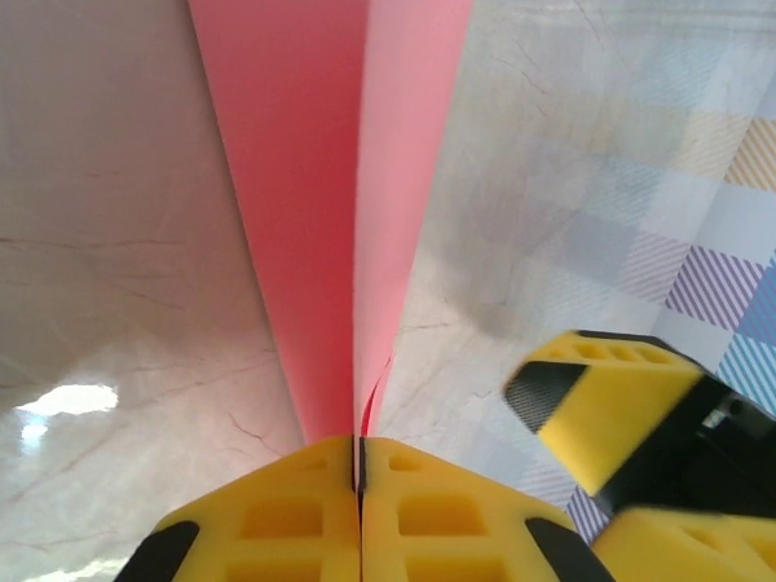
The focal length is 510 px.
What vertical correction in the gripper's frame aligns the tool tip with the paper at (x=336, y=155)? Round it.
The up/down move of the end effector in its own frame that lines it up with the paper at (x=336, y=155) is 5 centimeters up.
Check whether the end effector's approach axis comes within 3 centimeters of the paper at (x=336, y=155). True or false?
False
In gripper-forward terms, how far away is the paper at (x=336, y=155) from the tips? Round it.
Measured along the approach axis, the fingertips are short of the paper at (x=336, y=155) by 4 centimeters.
